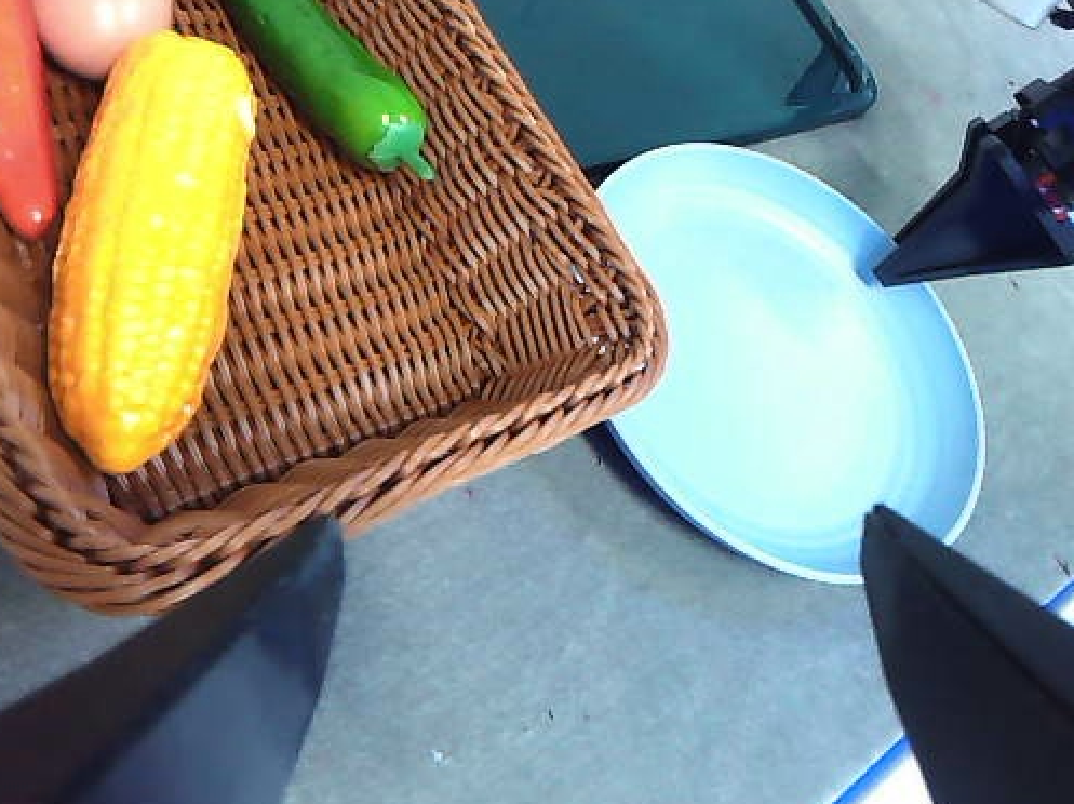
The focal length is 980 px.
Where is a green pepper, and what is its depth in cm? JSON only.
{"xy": [342, 89], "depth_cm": 33.9}
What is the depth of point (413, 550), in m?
0.312
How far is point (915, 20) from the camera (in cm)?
64.0
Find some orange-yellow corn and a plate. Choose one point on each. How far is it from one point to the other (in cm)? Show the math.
Orange-yellow corn: pixel (154, 212), depth ≈ 27.1 cm
Plate: pixel (813, 398), depth ≈ 42.2 cm
Difference across the image ≈ 22.3 cm
Depth difference = 42.2 − 27.1 = 15.1 cm
Total distance = √(difference across the image² + depth difference²) = √(22.3² + 15.1²) = 26.9 cm
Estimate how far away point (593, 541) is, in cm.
34.3
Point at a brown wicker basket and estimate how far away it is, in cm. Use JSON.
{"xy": [428, 333], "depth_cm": 34.5}
